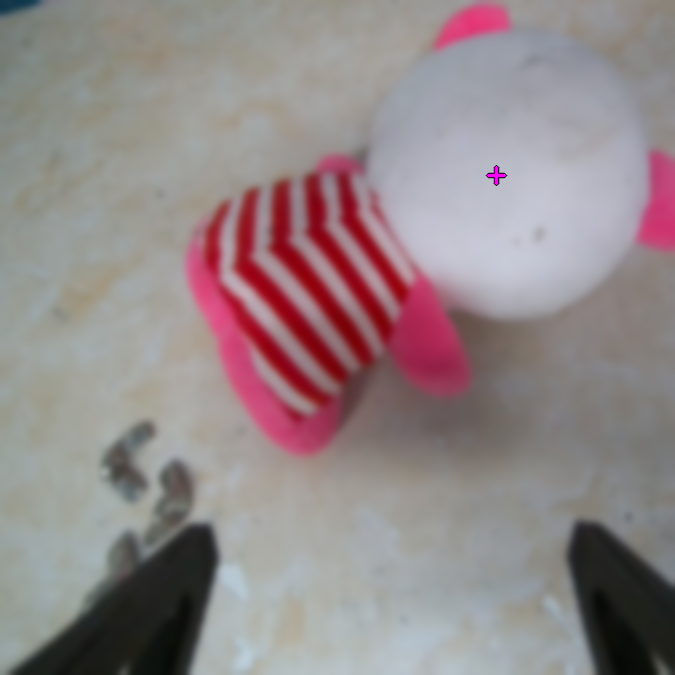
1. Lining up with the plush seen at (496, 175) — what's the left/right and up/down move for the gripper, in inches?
right: 1.5 inches; up: 2.9 inches
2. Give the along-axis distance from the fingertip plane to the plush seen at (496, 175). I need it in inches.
2.7 inches
